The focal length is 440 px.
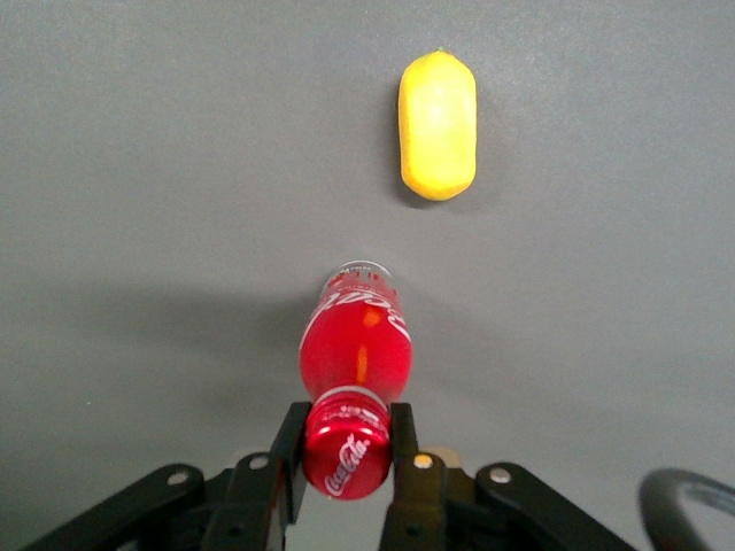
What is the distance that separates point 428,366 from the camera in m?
0.318

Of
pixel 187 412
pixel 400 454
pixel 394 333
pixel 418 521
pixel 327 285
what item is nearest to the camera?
pixel 418 521

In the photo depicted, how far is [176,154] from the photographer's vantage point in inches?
11.13

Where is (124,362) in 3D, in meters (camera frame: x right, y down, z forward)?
(-0.175, 0.061, 0.310)

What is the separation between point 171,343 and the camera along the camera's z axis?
30.9 cm

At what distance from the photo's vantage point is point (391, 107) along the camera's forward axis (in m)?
0.281

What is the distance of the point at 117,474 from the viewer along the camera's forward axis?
1.077ft

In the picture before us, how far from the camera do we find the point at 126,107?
10.86 inches

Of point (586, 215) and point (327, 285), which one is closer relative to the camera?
point (327, 285)

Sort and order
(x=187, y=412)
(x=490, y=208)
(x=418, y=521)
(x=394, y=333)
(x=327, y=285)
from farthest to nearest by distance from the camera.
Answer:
1. (x=187, y=412)
2. (x=490, y=208)
3. (x=327, y=285)
4. (x=394, y=333)
5. (x=418, y=521)

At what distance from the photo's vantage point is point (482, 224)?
0.298 m

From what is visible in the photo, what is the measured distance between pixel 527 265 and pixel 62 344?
32.8 cm

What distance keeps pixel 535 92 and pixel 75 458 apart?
41.4 centimetres

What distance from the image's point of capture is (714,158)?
293 millimetres

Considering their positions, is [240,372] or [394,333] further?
[240,372]

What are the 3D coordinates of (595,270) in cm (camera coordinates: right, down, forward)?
(15.5, -0.4, 30.6)

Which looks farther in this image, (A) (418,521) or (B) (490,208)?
(B) (490,208)

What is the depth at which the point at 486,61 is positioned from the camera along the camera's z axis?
276 millimetres

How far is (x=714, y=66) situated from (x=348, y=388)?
31.6 cm

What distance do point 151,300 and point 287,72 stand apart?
0.176m

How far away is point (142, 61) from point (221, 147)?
68 mm

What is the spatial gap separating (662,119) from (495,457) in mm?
263

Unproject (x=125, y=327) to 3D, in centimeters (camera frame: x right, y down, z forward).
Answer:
(-17.2, 3.6, 30.5)
